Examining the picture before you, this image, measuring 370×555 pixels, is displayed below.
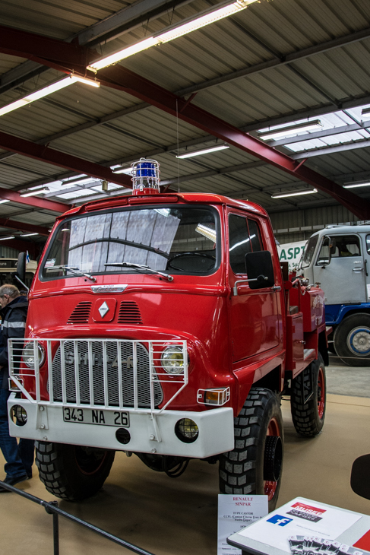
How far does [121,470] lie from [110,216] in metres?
2.50

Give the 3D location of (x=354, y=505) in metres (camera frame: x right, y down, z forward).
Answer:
(1.31, 1.76, 3.86)

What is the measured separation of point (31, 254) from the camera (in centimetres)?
2904

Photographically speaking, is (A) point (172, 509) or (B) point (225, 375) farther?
(A) point (172, 509)

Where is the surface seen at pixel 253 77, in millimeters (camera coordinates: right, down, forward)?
(1399, -4082, 10012)

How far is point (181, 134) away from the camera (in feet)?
42.8

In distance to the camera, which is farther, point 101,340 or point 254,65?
point 254,65

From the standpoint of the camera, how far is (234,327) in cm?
319

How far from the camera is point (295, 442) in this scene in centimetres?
552

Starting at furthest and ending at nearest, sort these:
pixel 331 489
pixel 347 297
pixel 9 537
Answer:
pixel 347 297, pixel 331 489, pixel 9 537

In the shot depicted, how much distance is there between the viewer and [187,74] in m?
9.93

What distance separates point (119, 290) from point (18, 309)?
5.04 feet

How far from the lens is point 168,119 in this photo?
12.0 m

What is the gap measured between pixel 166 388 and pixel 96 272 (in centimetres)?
105

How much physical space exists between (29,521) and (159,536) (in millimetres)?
1045

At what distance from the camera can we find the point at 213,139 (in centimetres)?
1312

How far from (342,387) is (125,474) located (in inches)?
202

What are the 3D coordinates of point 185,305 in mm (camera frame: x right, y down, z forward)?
(4, 171, 3055)

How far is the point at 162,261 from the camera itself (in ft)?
11.0

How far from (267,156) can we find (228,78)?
411 centimetres

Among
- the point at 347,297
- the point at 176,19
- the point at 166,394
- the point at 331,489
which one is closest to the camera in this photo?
the point at 166,394

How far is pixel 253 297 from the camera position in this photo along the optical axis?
3546mm

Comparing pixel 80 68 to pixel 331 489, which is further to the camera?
pixel 80 68
